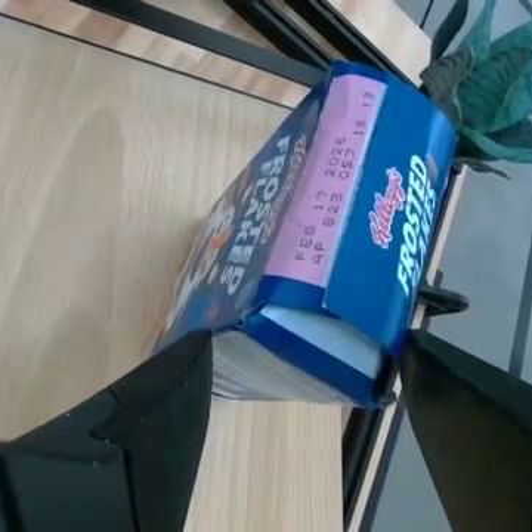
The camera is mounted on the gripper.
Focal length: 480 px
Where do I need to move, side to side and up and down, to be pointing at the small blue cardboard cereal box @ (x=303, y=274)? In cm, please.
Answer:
0.2 cm to the left, then 2.1 cm up.
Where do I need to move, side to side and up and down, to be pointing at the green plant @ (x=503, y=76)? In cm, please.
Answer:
15.6 cm to the right, then 6.4 cm up.
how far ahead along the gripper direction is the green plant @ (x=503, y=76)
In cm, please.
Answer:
25.9 cm.
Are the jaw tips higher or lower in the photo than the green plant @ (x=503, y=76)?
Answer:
Lower.
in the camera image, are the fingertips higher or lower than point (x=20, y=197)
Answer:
Lower.
